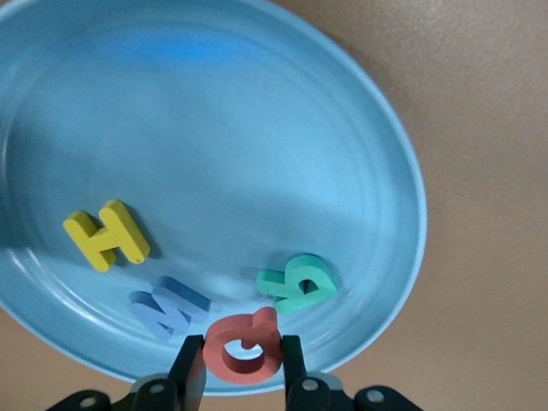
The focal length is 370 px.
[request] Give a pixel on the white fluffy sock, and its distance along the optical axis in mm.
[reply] I can't see the white fluffy sock here.
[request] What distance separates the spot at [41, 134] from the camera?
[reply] 151 mm
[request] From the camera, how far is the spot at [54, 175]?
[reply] 161 mm
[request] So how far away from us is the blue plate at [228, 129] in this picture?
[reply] 148 mm
